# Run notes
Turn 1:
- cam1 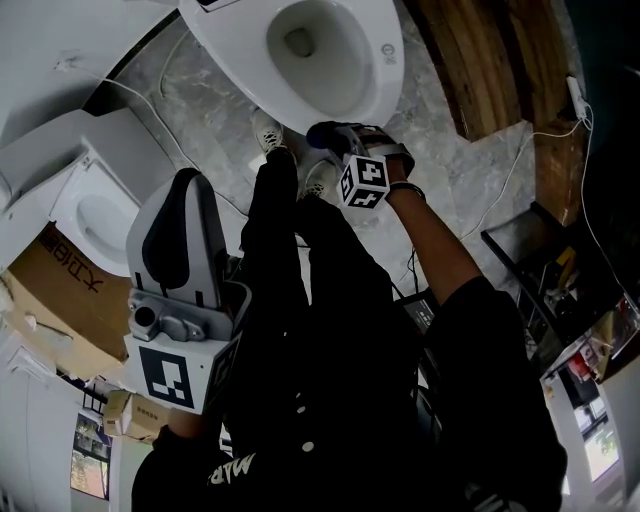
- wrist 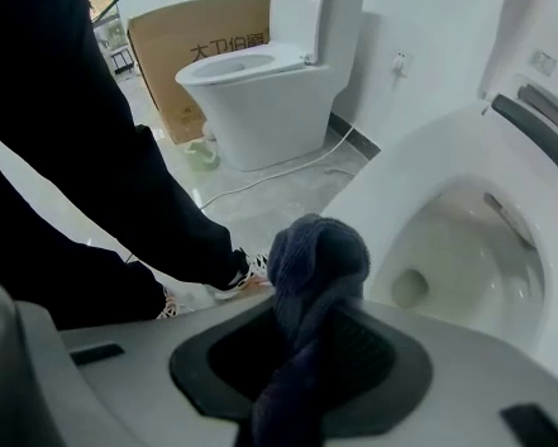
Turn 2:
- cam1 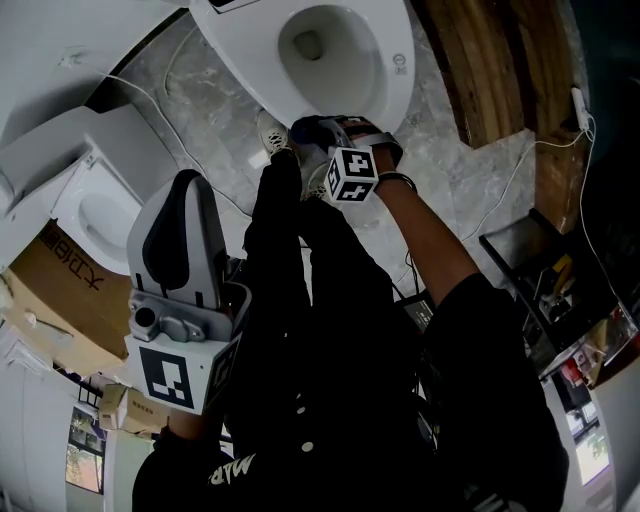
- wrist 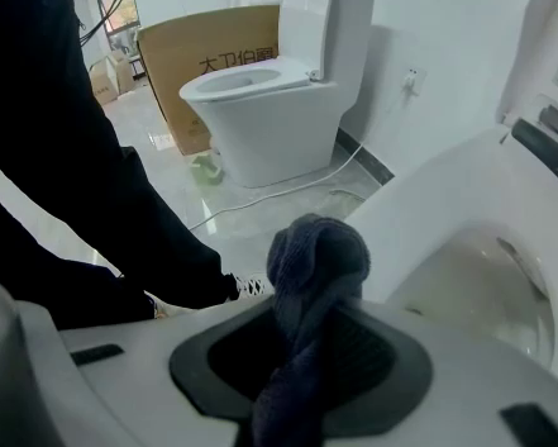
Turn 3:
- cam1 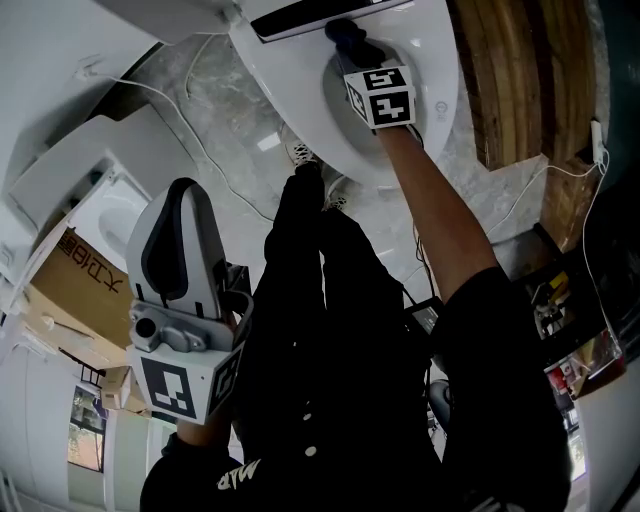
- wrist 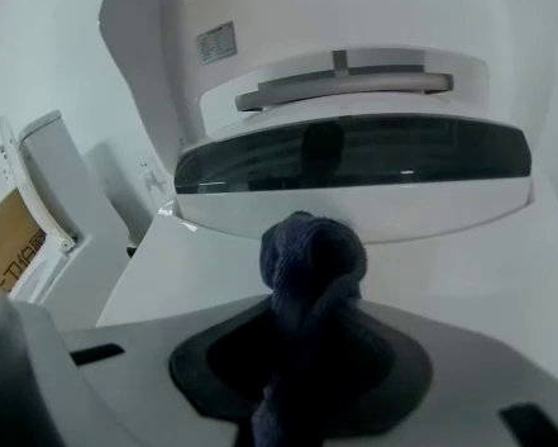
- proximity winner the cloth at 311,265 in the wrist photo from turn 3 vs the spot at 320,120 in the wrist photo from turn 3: The cloth at 311,265 in the wrist photo from turn 3
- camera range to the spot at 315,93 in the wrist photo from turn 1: 58.8 cm
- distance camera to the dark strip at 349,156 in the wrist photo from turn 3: 11.1 cm
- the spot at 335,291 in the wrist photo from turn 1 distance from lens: 9.5 cm
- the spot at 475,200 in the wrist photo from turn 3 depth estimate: 8.4 cm
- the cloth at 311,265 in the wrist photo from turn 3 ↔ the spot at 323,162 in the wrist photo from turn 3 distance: 6.6 cm
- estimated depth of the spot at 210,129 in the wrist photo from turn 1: 91.6 cm
